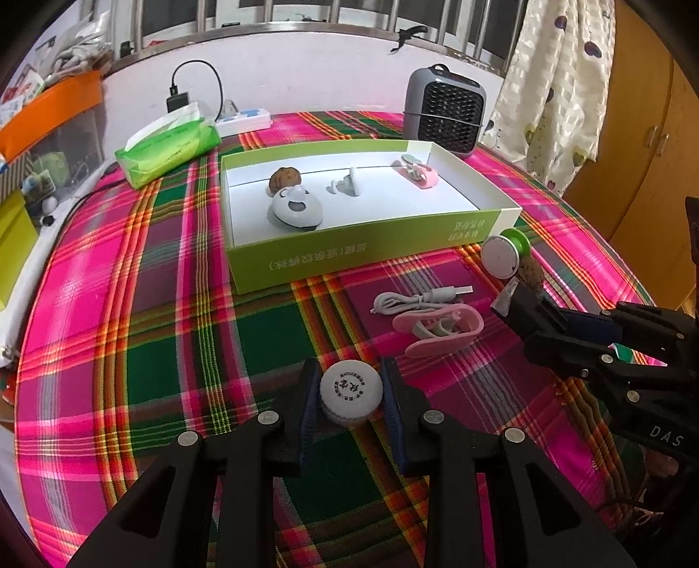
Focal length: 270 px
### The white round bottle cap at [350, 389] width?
2.7 cm

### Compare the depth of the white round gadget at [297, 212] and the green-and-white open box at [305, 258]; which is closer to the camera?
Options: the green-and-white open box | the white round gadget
the green-and-white open box

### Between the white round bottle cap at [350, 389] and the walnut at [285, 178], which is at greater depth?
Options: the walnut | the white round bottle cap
the walnut

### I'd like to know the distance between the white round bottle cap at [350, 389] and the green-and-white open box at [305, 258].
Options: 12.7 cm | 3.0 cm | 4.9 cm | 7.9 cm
7.9 cm

